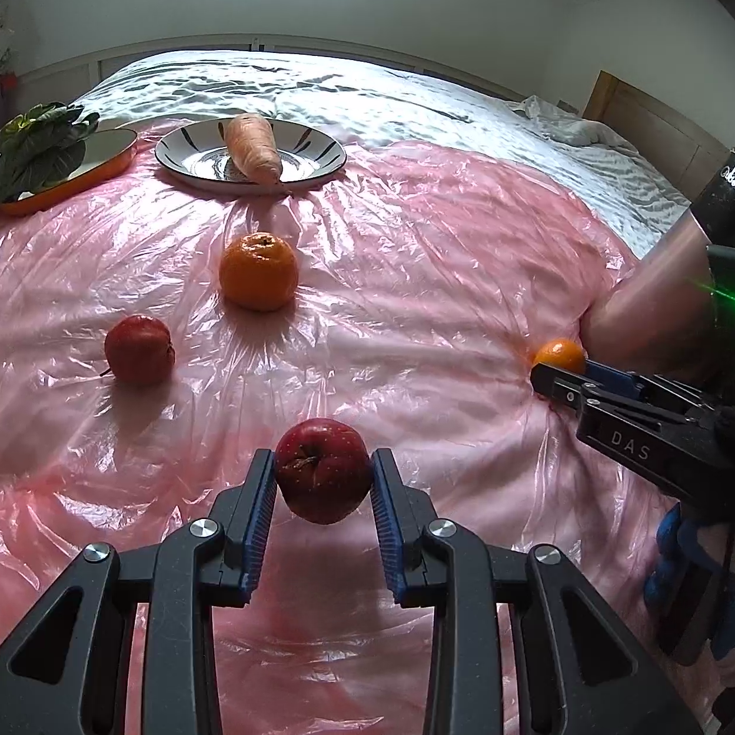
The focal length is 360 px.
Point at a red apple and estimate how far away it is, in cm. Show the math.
Location: (322, 478)
Opposite edges: (280, 488), (367, 451)
Apparent size = √((367 − 280)² + (488 − 451)²) = 95 px
True size ≈ 2.8 cm
Depth = focal length × true size / apparent size = 360 × 2.8 / 95 = 10.6 cm
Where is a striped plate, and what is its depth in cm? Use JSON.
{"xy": [318, 153], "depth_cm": 35.0}
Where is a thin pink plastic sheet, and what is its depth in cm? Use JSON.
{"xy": [436, 253], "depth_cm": 24.3}
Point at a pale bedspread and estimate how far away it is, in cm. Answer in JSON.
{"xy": [318, 82], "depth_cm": 59.8}
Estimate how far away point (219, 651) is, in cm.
9.2
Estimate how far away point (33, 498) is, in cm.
10.7
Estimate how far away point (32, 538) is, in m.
0.097
